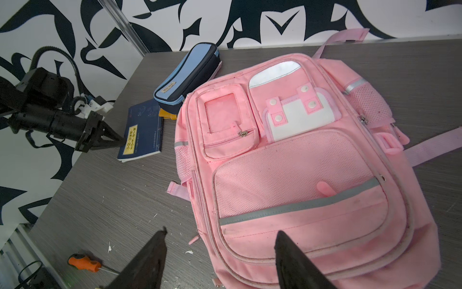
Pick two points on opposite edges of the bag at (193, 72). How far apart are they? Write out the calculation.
Real size ≈ 22.6 cm
Edges: (162, 108), (216, 47)
Apparent size = √((216 − 162)² + (108 − 47)²) = 81 px
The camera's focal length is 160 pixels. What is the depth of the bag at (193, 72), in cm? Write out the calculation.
Distance from the camera = focal length × real size / apparent size = 160 × 22.6 / 81 = 44.6 cm
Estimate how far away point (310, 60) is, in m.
0.313
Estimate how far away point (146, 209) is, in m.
0.389
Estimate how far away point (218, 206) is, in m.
0.249
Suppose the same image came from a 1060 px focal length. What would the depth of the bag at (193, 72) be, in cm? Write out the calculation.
Distance from the camera = focal length × real size / apparent size = 1060 × 22.6 / 81 = 295.8 cm
